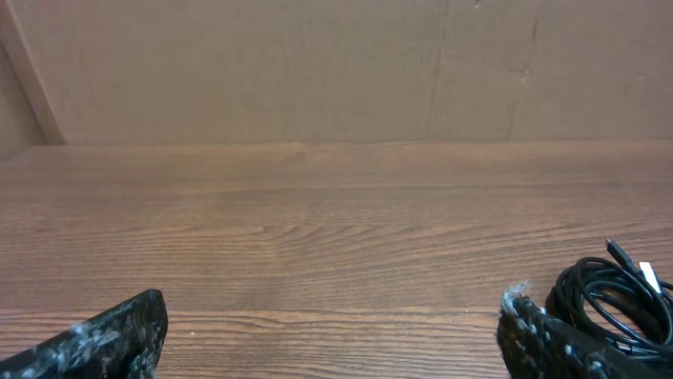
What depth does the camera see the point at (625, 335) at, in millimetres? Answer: 269 mm
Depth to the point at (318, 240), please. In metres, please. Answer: 0.379 m
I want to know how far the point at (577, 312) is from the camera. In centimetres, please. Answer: 26.1 cm
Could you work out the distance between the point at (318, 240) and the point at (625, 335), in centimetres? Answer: 28.0 cm
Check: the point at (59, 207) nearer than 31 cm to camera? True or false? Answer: false
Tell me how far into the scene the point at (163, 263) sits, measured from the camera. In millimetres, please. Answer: 351 mm
